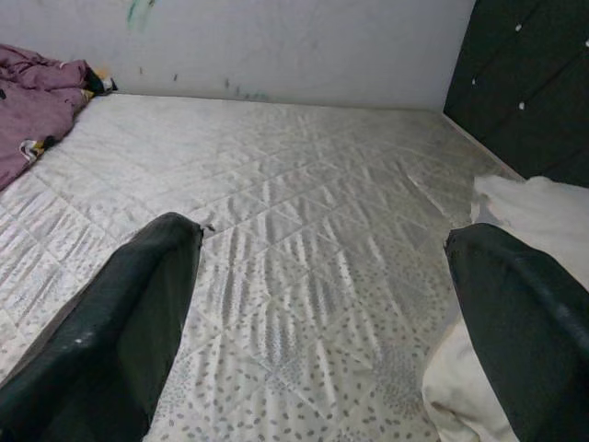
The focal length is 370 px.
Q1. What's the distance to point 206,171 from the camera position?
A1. around 0.923 m

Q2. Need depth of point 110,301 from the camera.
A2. around 0.062 m

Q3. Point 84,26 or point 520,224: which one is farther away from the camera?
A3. point 84,26

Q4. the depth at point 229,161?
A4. around 0.979 m

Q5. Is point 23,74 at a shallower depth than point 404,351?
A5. no

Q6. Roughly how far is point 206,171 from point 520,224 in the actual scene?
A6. around 0.674 m

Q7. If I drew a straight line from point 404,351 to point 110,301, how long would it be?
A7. around 0.550 m

